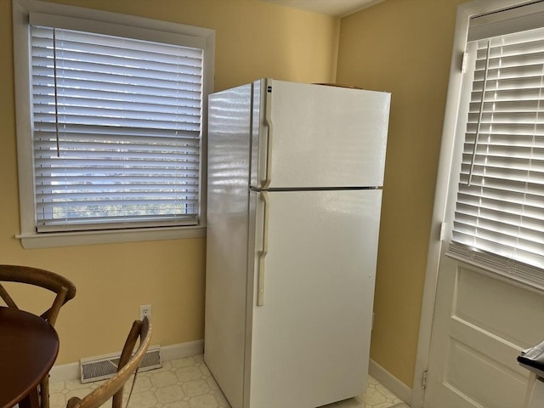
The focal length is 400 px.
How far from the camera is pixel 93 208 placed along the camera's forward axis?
230 centimetres

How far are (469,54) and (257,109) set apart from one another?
1.04 metres

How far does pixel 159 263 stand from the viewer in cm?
252

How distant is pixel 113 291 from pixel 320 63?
2.03 m

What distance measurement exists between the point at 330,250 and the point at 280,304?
1.22 ft

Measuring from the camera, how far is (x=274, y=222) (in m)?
1.86

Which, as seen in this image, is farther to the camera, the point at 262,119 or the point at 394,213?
the point at 394,213

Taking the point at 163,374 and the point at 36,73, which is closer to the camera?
the point at 36,73

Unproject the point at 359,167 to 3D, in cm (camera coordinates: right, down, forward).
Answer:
(45, -19, 203)

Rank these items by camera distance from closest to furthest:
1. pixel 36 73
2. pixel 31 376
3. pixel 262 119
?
1. pixel 31 376
2. pixel 262 119
3. pixel 36 73

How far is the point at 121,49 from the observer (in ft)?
7.32

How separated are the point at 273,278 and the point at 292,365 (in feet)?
1.60

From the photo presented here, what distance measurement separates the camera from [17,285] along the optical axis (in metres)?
2.18

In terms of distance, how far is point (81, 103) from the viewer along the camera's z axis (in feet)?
7.20

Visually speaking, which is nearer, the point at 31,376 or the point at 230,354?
the point at 31,376

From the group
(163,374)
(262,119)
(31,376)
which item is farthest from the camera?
(163,374)

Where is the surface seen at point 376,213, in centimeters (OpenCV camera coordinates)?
(56, 5, 214)

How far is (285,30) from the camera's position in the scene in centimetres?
264

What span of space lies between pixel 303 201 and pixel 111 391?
3.88ft

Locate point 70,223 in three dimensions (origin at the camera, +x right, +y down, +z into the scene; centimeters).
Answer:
(-114, 11, 225)

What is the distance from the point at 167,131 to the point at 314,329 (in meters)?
1.43

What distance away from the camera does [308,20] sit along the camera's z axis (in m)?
2.71

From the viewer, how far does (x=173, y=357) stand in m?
2.64
